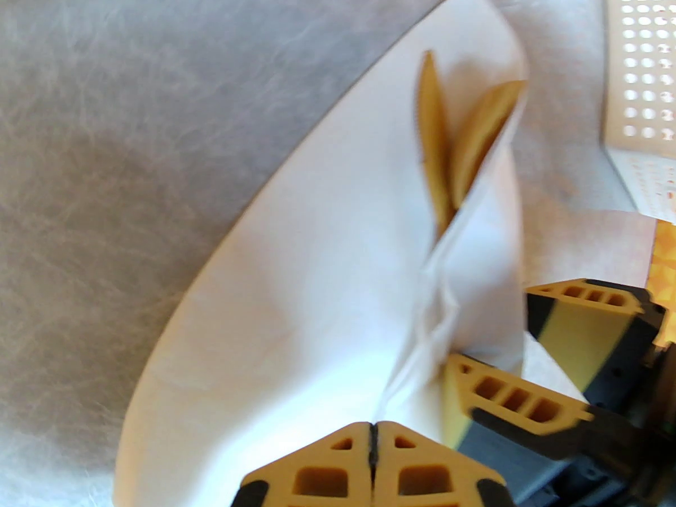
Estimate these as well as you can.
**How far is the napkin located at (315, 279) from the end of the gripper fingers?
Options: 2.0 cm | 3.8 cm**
3.8 cm

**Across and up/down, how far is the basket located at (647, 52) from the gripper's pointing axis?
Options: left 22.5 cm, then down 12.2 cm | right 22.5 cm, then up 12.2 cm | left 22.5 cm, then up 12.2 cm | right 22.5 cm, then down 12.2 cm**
right 22.5 cm, then up 12.2 cm

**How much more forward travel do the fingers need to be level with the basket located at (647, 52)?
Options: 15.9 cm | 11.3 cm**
15.9 cm

